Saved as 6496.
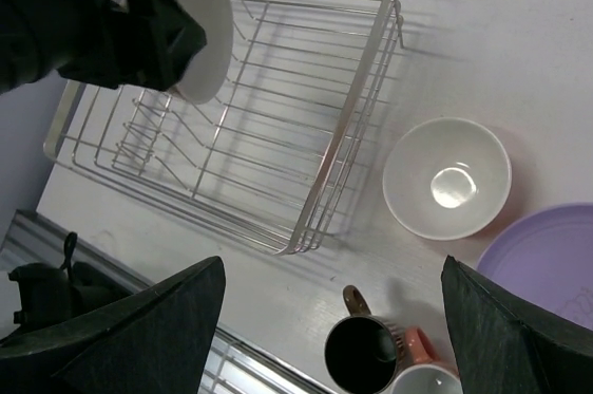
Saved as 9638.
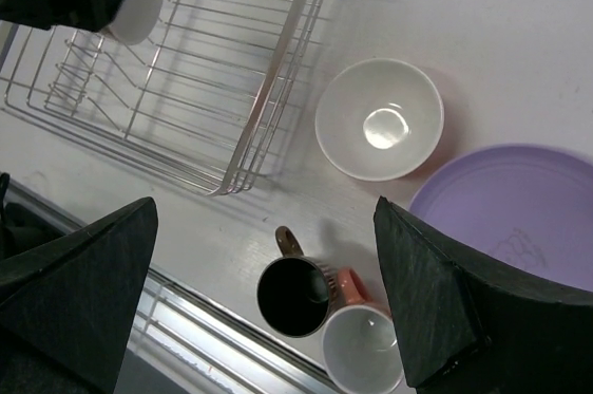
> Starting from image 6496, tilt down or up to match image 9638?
down
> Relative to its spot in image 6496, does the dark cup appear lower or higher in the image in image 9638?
higher
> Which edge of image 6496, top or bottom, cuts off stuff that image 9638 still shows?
bottom
